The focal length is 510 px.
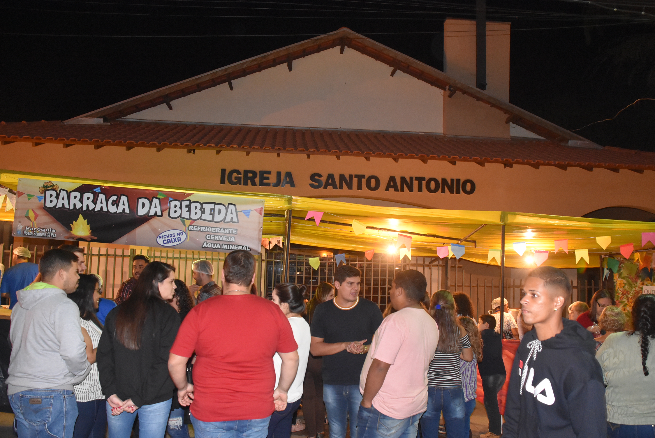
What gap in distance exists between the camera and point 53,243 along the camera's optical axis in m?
10.6

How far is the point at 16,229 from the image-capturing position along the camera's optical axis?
5621 millimetres

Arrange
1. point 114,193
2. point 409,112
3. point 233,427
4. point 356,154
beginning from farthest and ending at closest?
point 409,112
point 356,154
point 114,193
point 233,427

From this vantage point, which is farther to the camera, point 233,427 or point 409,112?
point 409,112

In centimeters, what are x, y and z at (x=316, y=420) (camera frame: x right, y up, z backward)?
(-13, -250, -628)

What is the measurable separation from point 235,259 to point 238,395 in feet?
2.80

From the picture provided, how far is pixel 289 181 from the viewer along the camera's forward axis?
1023 centimetres

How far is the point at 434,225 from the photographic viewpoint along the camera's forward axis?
7.30 m

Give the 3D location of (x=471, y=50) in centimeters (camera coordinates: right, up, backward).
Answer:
(376, 441, -1326)

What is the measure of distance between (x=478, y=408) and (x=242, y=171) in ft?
20.4

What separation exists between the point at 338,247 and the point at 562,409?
8242 mm

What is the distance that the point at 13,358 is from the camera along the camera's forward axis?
363 centimetres

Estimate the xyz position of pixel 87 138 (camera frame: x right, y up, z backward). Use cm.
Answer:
(-437, 147, -921)

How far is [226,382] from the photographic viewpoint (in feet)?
10.4

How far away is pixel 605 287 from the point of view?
11406 mm

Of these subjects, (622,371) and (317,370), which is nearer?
(622,371)

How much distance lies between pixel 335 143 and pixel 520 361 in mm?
7483

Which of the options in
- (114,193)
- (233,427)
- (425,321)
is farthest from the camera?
(114,193)

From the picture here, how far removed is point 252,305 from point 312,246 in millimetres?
8726

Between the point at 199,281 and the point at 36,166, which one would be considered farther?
the point at 36,166

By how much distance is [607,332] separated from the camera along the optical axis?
16.3 ft

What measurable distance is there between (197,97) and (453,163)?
5.98 metres

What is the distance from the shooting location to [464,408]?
195 inches
